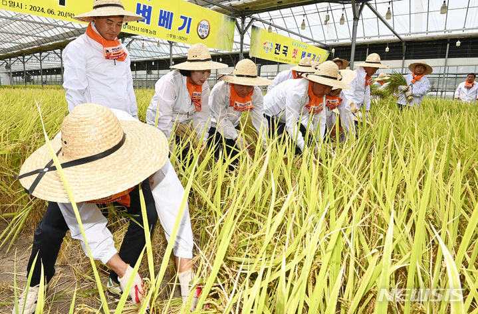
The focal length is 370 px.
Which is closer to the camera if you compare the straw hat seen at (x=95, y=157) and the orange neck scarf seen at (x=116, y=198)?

The straw hat, I think.

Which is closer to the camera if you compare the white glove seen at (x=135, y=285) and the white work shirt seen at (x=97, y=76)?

The white glove, I think.

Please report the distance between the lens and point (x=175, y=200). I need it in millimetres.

Roughly 1205mm.

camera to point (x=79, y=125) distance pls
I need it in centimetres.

That's 97.4cm.

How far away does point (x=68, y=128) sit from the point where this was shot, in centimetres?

Its depth is about 97.6cm.

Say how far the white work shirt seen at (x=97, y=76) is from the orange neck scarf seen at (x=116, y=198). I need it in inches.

It's about 42.9in.

